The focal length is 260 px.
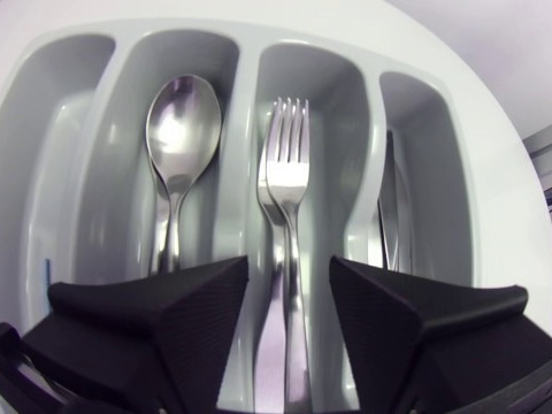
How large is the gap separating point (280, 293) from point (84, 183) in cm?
10.5

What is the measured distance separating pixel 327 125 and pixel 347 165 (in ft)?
0.108

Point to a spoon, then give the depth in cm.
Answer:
(182, 120), 12.6 cm

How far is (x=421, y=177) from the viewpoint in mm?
153

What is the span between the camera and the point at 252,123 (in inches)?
4.22

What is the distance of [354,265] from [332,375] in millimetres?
70

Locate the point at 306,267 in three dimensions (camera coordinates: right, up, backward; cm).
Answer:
(1.7, -3.4, -14.4)

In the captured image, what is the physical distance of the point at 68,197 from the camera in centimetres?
7.7

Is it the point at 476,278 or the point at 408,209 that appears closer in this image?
the point at 476,278

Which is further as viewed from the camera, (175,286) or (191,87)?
(191,87)

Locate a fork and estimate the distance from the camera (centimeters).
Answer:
(285, 151), 13.8 centimeters

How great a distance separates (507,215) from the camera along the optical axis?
0.203 m

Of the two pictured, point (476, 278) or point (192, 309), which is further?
point (476, 278)

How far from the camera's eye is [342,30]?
0.208 m

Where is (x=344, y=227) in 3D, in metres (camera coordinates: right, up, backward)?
(0.035, -0.011, -0.131)

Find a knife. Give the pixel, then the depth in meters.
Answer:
(391, 213), 0.160 meters

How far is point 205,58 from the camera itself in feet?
0.390

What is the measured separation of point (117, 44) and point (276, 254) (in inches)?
5.44

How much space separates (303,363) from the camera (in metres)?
0.124

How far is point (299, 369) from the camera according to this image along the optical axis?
12.3 cm
